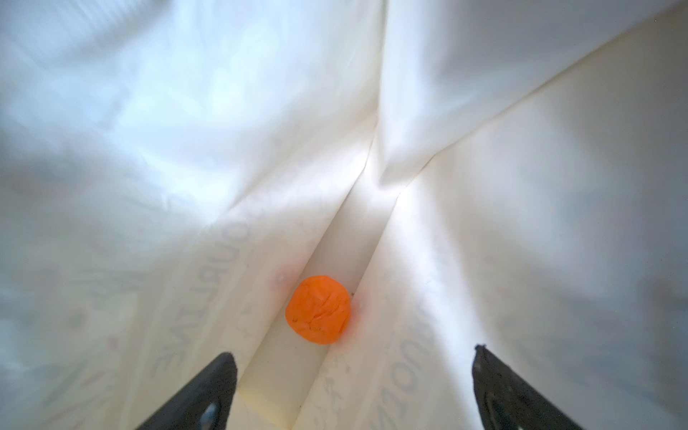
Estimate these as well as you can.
the single orange round fruit at <318, 313> z-depth (centimeters) = 25
far object the spot at <182, 408> vs the spot at <281, 383> = spot at <281, 383>
d_depth(the spot at <286, 346>, the spot at <501, 386>) (centimeters) = 22
lens-to-spot at <486, 407> distance (centimeters) = 8
the single orange round fruit at <318, 313> to the spot at <501, 386> dist (centimeters) = 20
